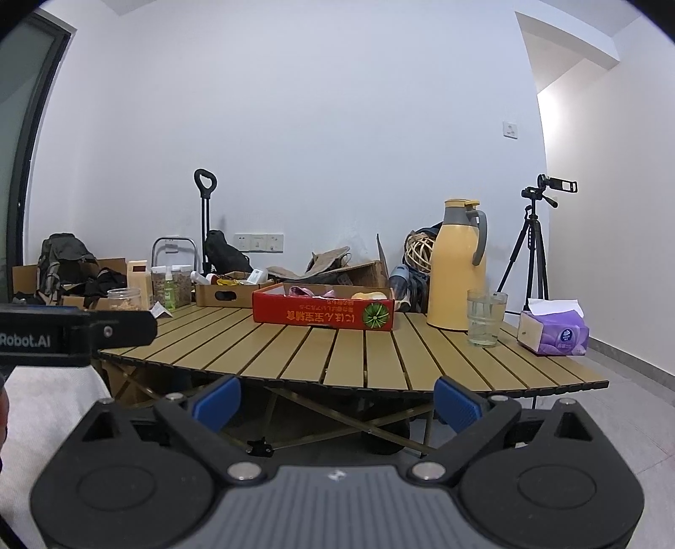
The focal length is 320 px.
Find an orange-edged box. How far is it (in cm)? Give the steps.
Position in the image: (273, 303)
Edges: (252, 301), (393, 309)
Span in the image = sqrt((393 - 252)^2 + (309 - 301)^2) = 141 px
Physical span ≈ 32.4 cm
Distance = focal length * physical span / span in the image = 320 * 32.4 / 141 = 73.5 cm
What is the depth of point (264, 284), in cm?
92.1
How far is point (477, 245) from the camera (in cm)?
64.3
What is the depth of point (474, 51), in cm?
123.6
